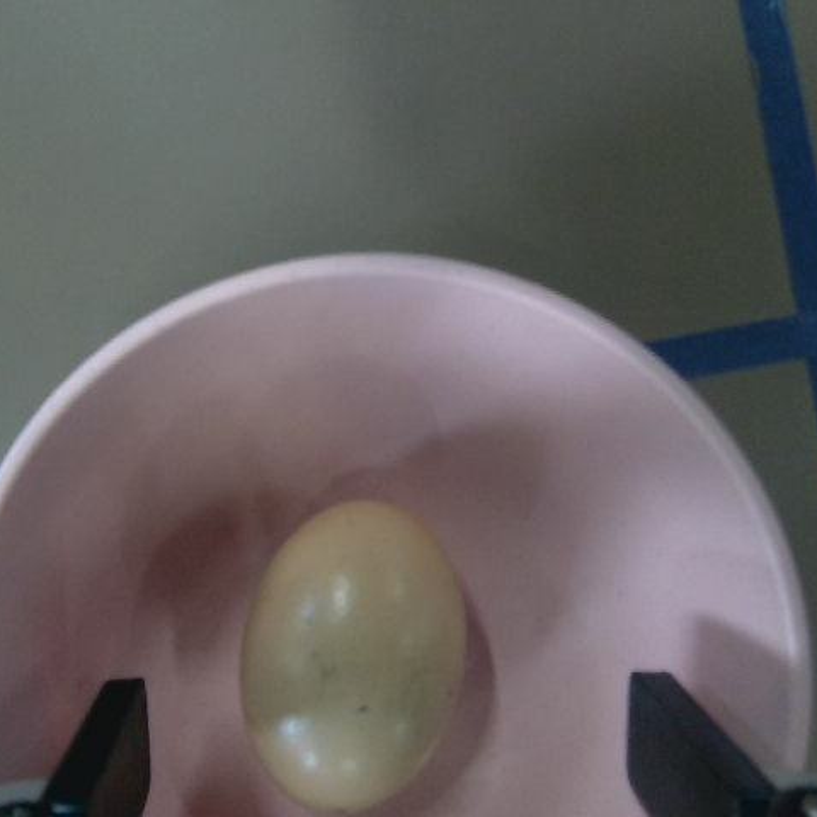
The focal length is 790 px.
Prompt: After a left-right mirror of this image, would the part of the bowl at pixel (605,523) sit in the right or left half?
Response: left

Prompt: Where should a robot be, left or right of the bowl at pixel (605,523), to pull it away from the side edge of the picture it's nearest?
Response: left

